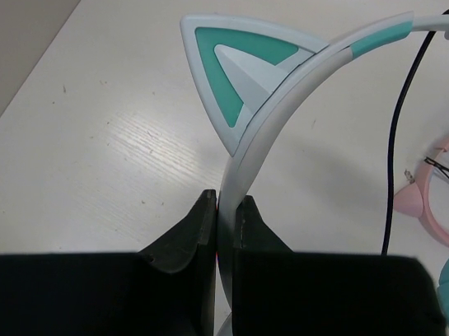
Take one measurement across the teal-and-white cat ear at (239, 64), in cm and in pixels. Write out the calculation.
Physical size ≈ 4.2 cm
Endpoints: (184, 17), (272, 93)
Size in the image = √((272 - 184)² + (93 - 17)²) = 116 px
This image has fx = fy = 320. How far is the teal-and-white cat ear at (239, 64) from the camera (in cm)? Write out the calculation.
Depth = focal length × physical size / size in the image = 320 × 4.2 / 116 = 11.6 cm
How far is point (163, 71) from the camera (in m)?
0.449
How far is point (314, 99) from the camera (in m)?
0.479
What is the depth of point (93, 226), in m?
0.424
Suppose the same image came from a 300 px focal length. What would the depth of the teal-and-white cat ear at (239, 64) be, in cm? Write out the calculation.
Depth = focal length × physical size / size in the image = 300 × 4.2 / 116 = 10.9 cm
